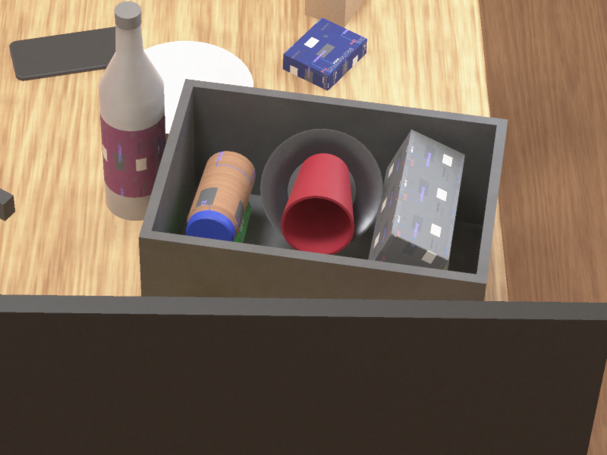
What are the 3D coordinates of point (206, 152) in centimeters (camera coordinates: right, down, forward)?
(-11.7, -9.1, 248.6)

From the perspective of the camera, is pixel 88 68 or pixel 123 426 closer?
pixel 123 426

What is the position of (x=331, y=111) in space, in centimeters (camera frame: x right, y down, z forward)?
(3.2, -13.5, 240.6)

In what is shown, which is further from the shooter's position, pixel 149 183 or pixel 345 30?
pixel 345 30

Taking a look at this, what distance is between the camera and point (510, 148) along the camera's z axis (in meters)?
3.65

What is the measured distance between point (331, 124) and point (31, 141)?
0.41 metres

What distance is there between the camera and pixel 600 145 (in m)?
3.66

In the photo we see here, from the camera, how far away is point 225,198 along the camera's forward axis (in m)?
2.35

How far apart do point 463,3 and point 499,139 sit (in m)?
0.47

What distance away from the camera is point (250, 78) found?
264.1cm

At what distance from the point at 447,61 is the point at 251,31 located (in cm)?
26.3

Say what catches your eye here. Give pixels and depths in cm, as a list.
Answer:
- box [418,204]: 229.6 cm

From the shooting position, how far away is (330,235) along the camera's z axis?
91.11 inches

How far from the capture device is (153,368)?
1806 mm

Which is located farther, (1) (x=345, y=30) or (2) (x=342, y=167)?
(1) (x=345, y=30)

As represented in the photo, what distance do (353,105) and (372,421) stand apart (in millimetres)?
623

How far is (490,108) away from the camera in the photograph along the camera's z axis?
12.196 ft

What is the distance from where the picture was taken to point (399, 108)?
7.860ft
